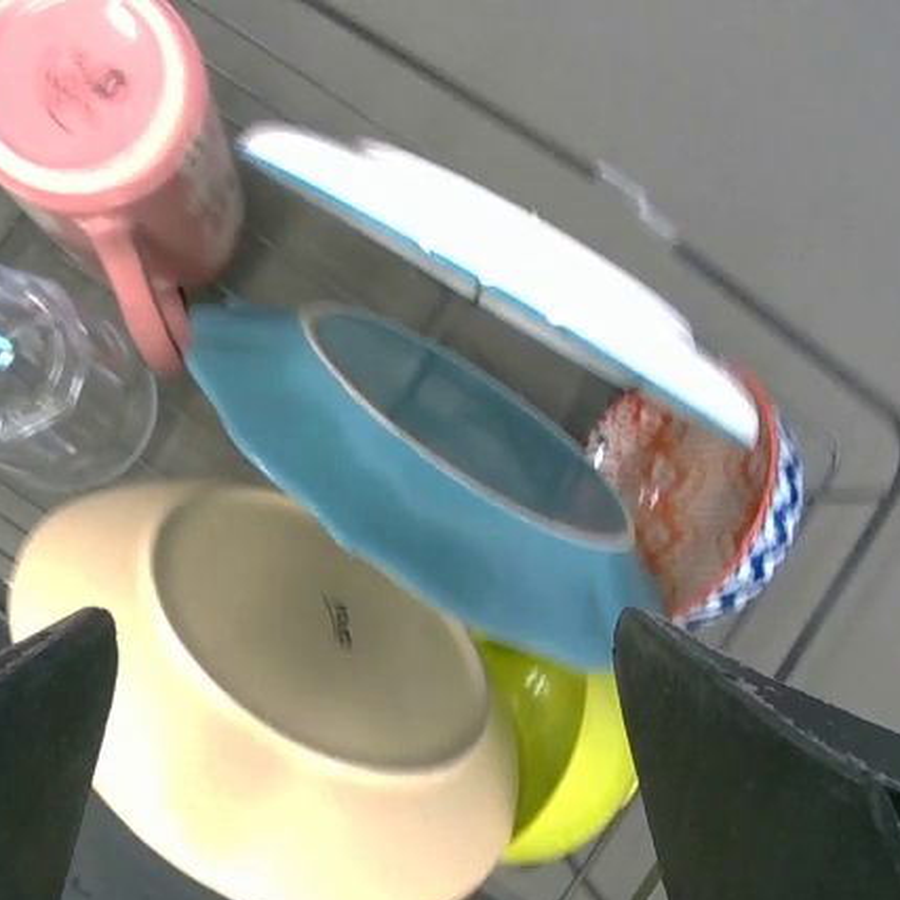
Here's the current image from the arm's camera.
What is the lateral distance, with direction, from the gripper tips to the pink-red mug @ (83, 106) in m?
About 0.10 m left.
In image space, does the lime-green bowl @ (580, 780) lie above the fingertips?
No.
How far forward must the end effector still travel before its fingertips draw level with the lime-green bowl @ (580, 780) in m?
0.03 m or so.
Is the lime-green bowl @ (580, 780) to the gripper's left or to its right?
The lime-green bowl @ (580, 780)? right.
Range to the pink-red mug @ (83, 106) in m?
About 0.28 m.
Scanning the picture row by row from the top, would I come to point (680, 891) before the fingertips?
No.
